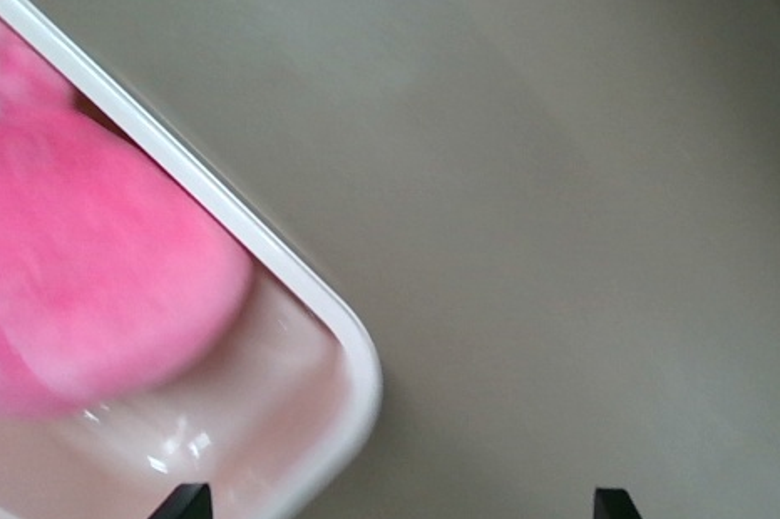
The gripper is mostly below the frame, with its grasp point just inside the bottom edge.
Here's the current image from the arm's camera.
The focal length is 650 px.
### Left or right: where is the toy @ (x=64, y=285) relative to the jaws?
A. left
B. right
A

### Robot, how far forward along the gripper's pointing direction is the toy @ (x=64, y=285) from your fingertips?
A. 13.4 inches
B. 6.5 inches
B

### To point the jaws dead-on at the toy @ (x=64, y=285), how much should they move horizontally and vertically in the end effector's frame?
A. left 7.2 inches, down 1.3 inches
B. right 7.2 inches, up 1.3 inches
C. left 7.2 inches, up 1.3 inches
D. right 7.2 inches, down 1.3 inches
C

